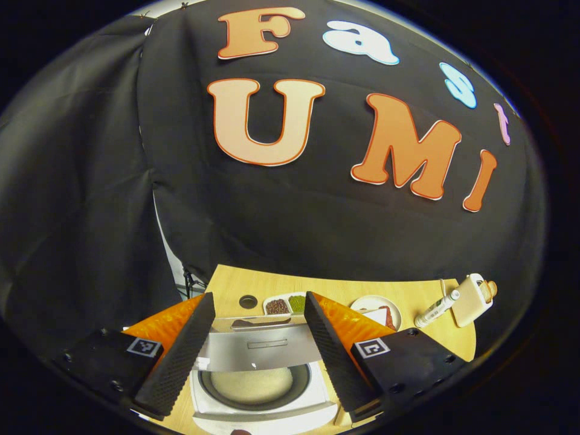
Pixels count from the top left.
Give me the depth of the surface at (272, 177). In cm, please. 56.6 cm
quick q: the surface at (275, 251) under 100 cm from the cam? yep
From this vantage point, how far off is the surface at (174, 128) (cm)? 51.9 cm
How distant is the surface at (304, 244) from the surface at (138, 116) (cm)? 83.3 cm
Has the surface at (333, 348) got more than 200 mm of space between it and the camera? nope
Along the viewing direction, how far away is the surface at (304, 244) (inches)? 26.9 in
